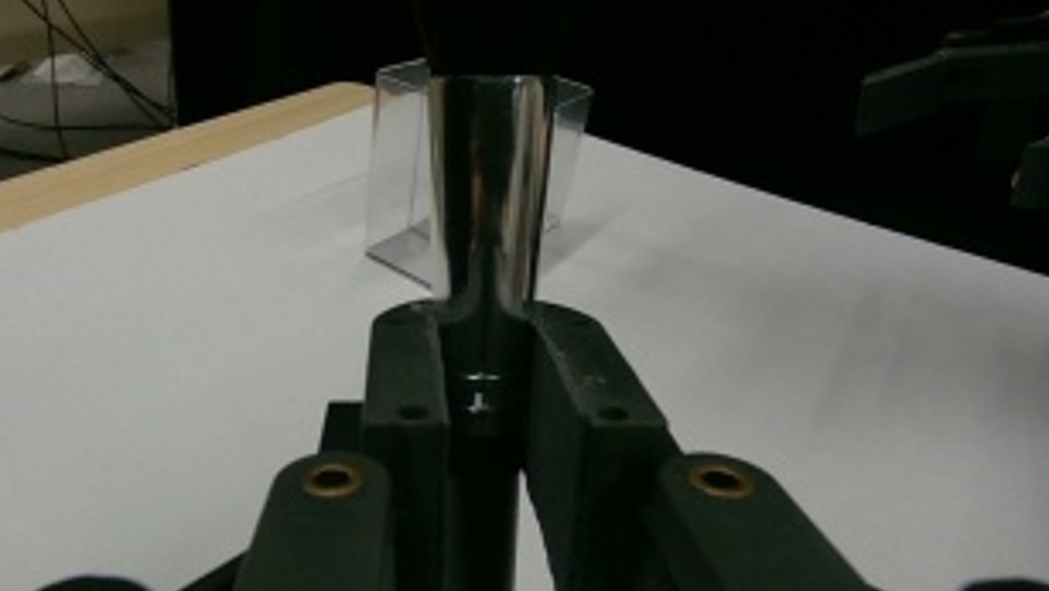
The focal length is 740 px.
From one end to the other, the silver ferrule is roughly 42 millimeters.
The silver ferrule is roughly 12 millimeters across.
